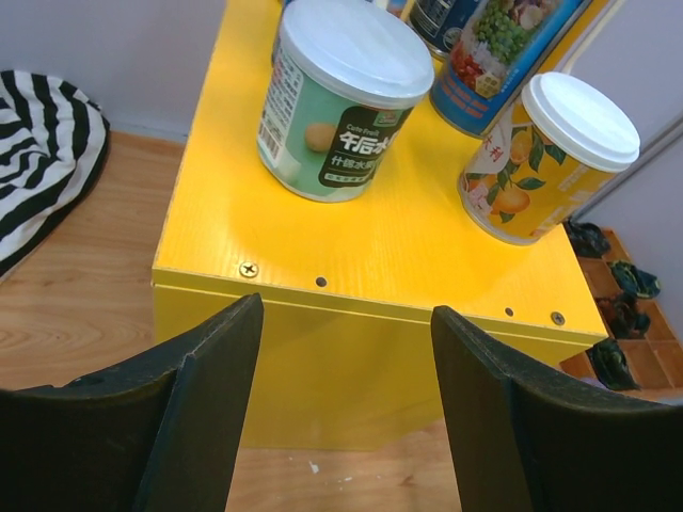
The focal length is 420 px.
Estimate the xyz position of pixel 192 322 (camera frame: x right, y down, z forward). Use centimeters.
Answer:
(-7.4, 3.0, 19.7)

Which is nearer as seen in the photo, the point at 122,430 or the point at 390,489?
the point at 122,430

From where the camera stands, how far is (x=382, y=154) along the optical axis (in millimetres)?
194

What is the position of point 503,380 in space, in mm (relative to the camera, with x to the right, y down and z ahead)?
(31, 24, 82)

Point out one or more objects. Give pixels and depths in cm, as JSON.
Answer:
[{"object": "yellow-orange can", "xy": [544, 155], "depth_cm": 20.1}, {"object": "green can", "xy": [342, 96], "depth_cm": 15.8}]

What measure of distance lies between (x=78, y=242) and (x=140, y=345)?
0.518 ft

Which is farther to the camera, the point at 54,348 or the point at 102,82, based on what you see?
the point at 102,82

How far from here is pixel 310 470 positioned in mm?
464

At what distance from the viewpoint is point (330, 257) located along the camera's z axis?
19.3 centimetres

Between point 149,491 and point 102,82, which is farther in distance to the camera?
point 102,82

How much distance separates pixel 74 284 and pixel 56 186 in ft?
0.395

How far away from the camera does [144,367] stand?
0.084 metres

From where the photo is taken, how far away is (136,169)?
60.1cm

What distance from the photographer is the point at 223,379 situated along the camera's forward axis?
4.23 inches

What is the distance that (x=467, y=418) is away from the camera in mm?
104

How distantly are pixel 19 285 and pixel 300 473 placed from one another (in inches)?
14.86

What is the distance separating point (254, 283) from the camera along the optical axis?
0.172 meters

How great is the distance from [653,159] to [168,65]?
90.3cm
